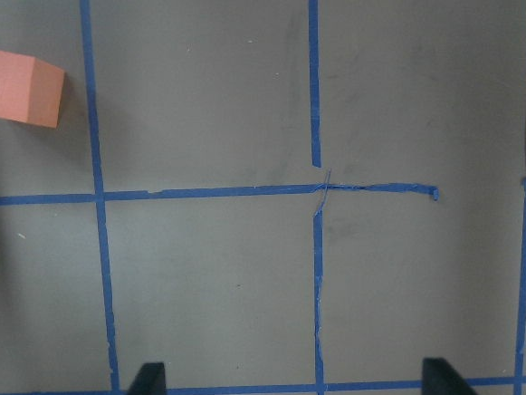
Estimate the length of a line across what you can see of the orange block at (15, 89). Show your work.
Actual span ≈ 6.0 cm
Edges: (10, 118), (22, 55)
Apparent span = √((22 - 10)² + (118 - 55)²) = 64 px
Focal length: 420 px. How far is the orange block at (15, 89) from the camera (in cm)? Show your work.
Distance = focal length × actual span / apparent span = 420 × 6.0 / 64 = 39.4 cm
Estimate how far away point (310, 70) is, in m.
0.454
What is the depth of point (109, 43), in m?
0.449
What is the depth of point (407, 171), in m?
0.469
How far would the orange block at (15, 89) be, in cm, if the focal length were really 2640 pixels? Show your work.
Distance = focal length × actual span / apparent span = 2640 × 6.0 / 64 = 247.5 cm
